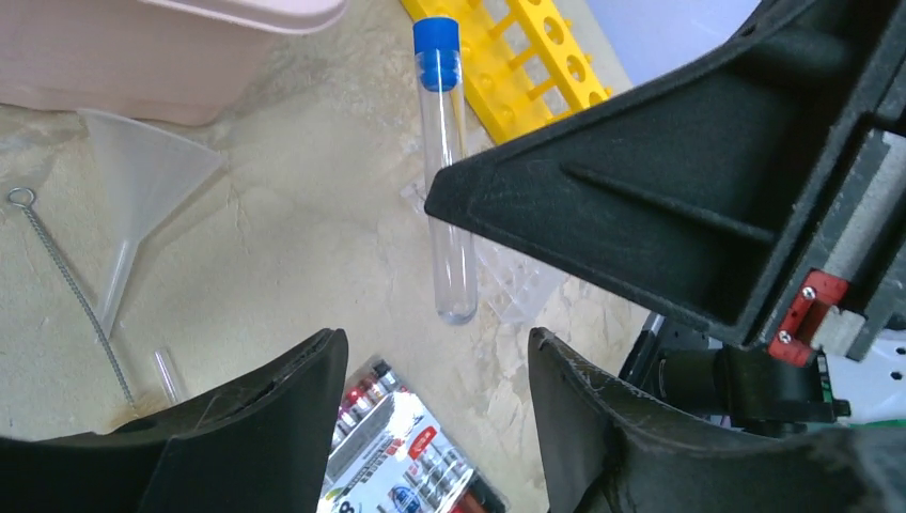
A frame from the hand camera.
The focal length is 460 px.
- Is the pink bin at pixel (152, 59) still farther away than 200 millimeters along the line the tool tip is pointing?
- nope
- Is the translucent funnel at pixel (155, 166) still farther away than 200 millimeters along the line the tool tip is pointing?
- nope
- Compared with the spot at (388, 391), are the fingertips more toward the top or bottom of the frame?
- Top.
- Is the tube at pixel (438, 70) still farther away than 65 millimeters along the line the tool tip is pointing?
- nope
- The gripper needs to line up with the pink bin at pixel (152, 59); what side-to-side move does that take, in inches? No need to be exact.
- 4 inches left.
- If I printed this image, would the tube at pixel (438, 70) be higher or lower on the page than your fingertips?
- Higher.
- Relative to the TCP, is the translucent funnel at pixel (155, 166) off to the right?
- nope
